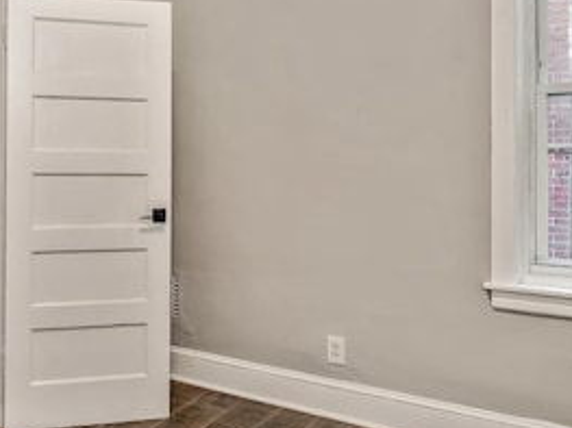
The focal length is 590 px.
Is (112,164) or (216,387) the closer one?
(112,164)

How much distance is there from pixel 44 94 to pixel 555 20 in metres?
2.18

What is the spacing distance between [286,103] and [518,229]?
1127 millimetres

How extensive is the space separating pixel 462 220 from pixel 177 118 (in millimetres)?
1485

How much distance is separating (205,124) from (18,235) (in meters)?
1.19

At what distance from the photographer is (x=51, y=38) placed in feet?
8.17

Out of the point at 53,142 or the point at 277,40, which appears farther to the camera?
the point at 277,40

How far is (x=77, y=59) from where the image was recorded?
101 inches

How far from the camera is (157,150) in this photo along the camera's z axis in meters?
2.82

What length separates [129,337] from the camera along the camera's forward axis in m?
2.83

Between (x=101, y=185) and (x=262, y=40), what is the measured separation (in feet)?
3.68

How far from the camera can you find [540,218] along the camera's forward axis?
9.28 ft

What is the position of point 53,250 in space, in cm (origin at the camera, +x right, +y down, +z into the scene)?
(-107, 18, 260)

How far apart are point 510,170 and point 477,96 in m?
0.33

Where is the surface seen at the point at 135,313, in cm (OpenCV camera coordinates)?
(-73, 48, 284)

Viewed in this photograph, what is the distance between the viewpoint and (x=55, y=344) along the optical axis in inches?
104

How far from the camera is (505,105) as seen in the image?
8.86ft

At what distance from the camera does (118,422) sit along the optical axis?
9.16 feet

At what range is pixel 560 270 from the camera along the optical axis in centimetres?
282

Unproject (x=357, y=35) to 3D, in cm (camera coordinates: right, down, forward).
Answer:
(31, -84, 289)
